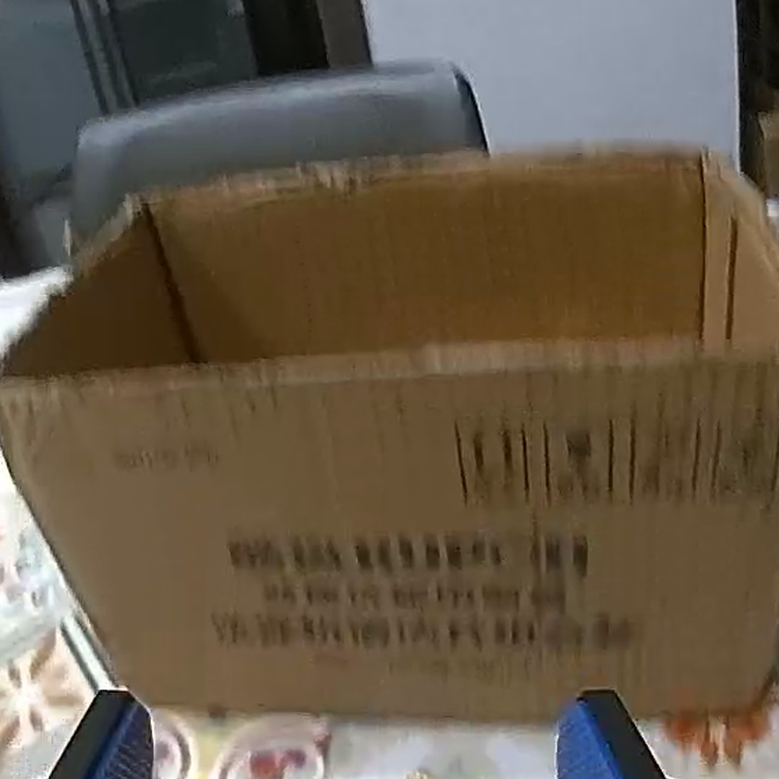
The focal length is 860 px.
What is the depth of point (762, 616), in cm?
23.2
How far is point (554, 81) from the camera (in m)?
1.249
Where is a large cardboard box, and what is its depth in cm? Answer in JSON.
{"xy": [462, 436], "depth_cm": 20.7}
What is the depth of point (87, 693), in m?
0.336
